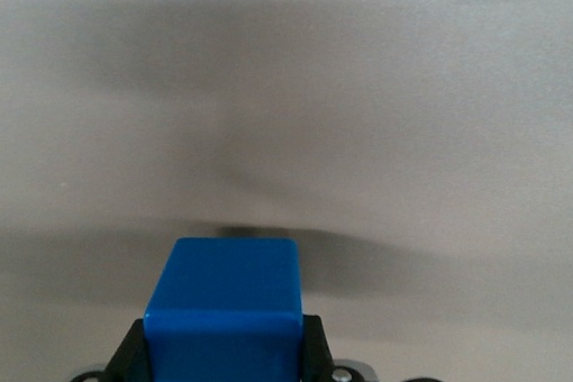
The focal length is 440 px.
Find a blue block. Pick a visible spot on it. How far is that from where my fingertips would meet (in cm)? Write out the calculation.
Where the fingertips would meet: pixel (226, 336), depth ≈ 16.4 cm
Blue block: pixel (224, 314), depth ≈ 12.9 cm
Ahead = object depth - fingertip depth = 12.9 - 16.4 = -3.5 cm
Right of the fingertips ≈ 0.1 cm
Down from the fingertips ≈ -1.9 cm
Total distance = √(ahead² + right² + down²) = √((-3.5)² + 0.1² + (-1.9)²) = 4.0 cm
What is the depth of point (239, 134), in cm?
16.9
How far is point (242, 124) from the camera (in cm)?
16.7
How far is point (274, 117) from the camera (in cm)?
16.4
